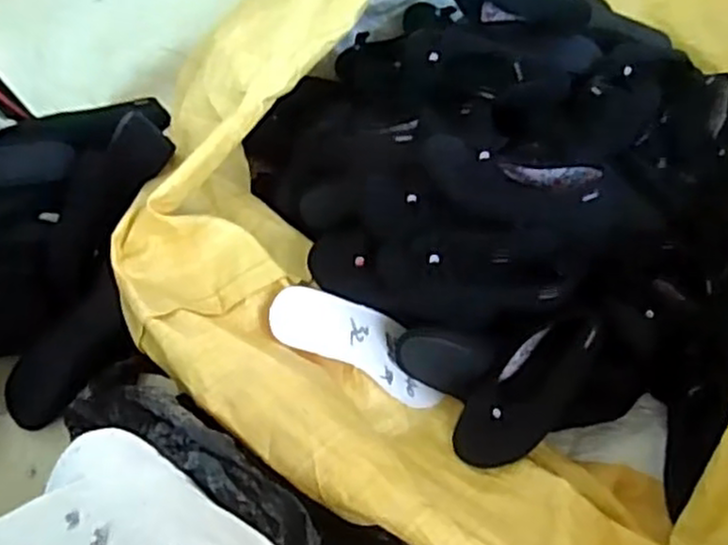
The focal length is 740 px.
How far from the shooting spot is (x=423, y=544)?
717 millimetres

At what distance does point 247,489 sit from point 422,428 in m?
0.361

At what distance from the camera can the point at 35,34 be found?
4.821ft

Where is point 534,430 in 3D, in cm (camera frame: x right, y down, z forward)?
(21.7, 20.2, 94.7)

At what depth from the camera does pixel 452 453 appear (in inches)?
37.64

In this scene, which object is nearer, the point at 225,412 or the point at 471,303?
the point at 225,412

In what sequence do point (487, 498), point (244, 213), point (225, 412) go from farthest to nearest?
1. point (244, 213)
2. point (487, 498)
3. point (225, 412)

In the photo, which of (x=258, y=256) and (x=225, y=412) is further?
(x=258, y=256)

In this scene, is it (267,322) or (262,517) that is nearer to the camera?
(262,517)

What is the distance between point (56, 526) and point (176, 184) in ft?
1.616

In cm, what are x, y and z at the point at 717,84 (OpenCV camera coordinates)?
(61.7, -32.9, 128.6)

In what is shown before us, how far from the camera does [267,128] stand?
1259 millimetres

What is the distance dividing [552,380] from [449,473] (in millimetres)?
178

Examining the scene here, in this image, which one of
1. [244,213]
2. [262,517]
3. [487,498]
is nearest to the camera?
[262,517]

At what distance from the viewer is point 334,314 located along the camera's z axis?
96.4 cm

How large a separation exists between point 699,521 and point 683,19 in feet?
3.230

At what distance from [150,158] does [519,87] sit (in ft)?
1.610

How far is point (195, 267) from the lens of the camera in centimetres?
94.1

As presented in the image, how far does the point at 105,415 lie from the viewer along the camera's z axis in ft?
2.354

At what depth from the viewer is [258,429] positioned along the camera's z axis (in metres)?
0.779

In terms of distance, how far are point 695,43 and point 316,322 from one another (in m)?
0.995

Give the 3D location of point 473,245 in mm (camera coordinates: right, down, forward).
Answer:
(139, -34, 943)

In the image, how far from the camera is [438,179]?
35.37 inches
